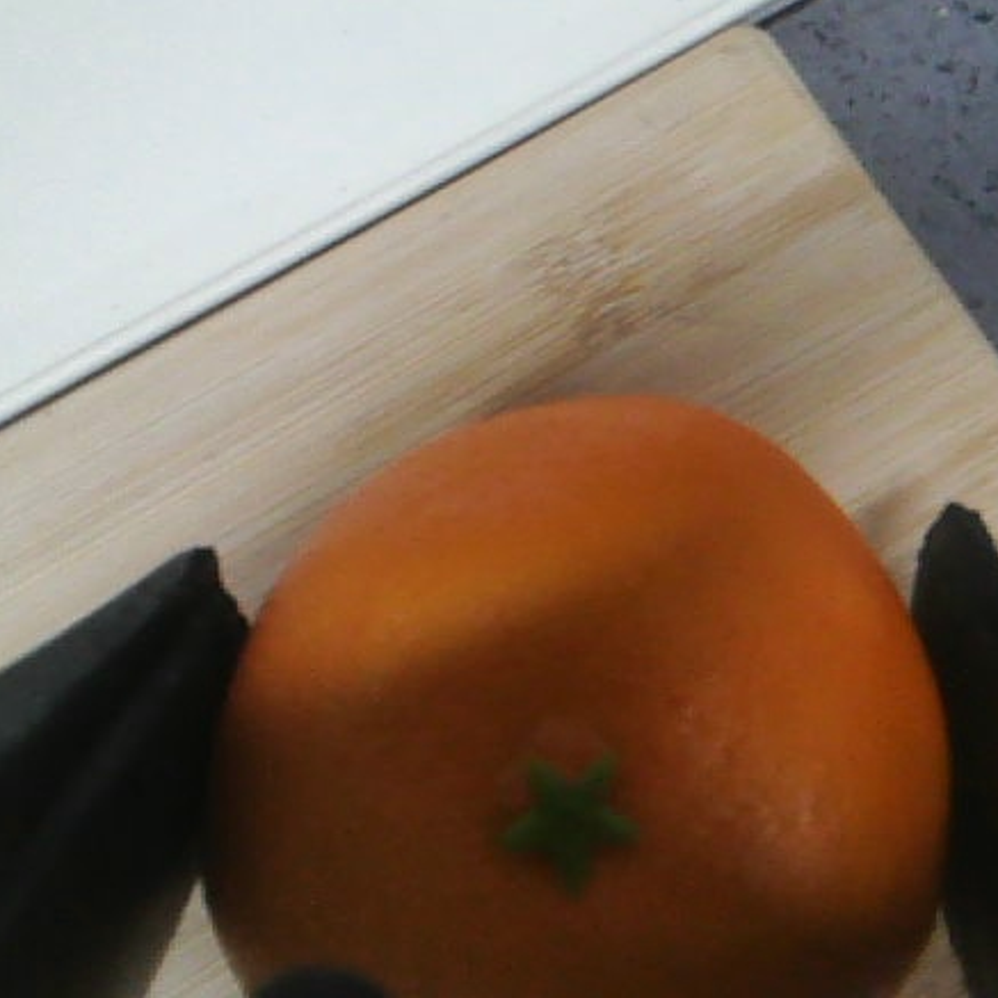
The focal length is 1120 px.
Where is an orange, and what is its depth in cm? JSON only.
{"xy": [585, 718], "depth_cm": 8.8}
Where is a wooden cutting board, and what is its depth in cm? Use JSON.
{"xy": [690, 243], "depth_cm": 16.4}
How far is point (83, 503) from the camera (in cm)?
15.9
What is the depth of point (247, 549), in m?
0.16
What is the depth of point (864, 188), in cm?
16.4
